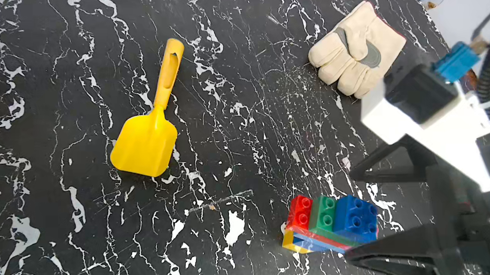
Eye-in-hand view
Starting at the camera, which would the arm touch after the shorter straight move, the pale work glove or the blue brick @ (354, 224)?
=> The blue brick.
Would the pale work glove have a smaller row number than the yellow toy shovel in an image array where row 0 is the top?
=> Yes.
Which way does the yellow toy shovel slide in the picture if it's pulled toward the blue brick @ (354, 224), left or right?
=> Right.
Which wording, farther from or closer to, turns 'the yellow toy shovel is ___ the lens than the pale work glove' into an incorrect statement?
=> Farther from.
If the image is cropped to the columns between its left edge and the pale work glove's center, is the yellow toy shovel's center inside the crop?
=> Yes.
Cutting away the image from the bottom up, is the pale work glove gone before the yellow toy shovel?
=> No.
